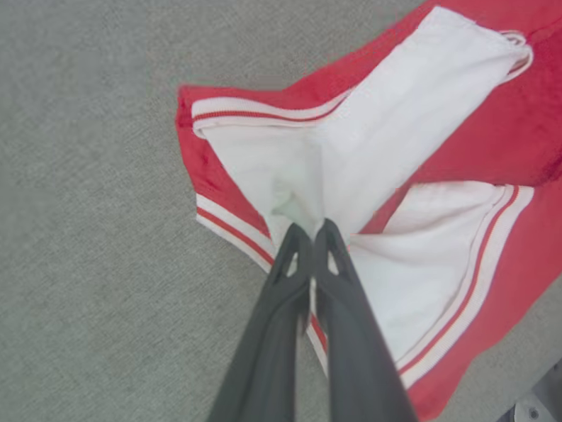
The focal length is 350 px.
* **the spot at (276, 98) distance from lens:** 8.3 inches
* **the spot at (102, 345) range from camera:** 8.0 inches
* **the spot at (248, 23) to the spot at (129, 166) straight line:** 4.6 inches
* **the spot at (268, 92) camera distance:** 8.5 inches
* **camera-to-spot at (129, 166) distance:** 8.5 inches
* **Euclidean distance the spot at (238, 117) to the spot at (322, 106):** 1.9 inches
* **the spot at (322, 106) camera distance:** 8.0 inches
